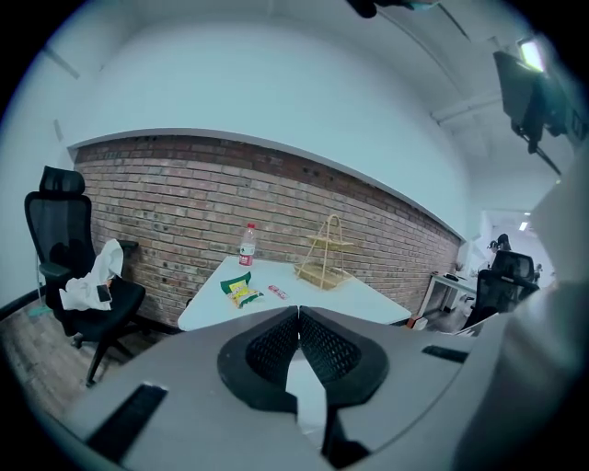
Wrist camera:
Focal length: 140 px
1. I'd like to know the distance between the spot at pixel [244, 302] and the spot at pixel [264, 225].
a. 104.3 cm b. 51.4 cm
b
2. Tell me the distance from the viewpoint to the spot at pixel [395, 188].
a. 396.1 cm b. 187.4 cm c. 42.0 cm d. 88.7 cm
d
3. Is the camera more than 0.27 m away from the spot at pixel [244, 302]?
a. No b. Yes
b
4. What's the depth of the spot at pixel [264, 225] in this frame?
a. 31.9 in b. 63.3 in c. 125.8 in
a
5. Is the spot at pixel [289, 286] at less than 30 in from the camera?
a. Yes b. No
a
